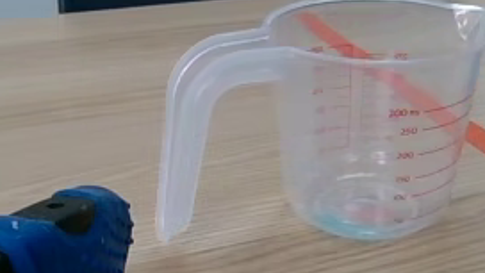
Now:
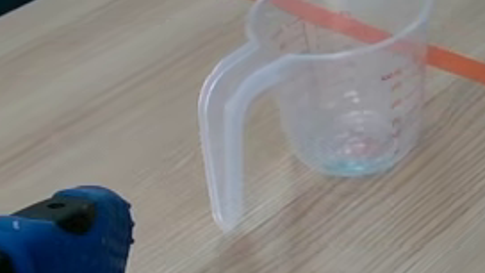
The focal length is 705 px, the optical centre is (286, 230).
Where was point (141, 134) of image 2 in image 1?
[155, 131]
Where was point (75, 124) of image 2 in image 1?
[103, 104]
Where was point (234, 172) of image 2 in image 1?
[191, 171]
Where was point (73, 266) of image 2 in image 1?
on the gripper
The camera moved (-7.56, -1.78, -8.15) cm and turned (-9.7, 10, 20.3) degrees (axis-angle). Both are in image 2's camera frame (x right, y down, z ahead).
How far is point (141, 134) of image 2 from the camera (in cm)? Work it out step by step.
In image 1: (155, 131)
Lens distortion: small
With the camera's turn undone = (155, 131) rotated by (9.7, -10, -20.3) degrees = (-34, 79)
Parallax in x = -34 - 141 = -175 px
Pixels from centre = -34 - 286 = -320 px
Depth = (focal length * move right - pixels from centre * move ahead) / parallax = (705 * (-7.56) - (-320) * (-8.15)) / (-175) = (-5329.8 - 2608) / (-175) = -7937.8 / (-175) = 45.4 cm
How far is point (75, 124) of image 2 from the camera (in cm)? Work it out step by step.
In image 1: (103, 104)
Lens distortion: small
With the camera's turn undone = (103, 104) rotated by (9.7, -10, -20.3) degrees = (-104, 69)
Parallax in x = -104 - 75 = -179 px
Pixels from centre = -104 - 286 = -390 px
Depth = (focal length * move right - pixels from centre * move ahead) / parallax = (705 * (-7.56) - (-390) * (-8.15)) / (-179) = (-5329.8 - 3178.5) / (-179) = -8508.3 / (-179) = 47.5 cm
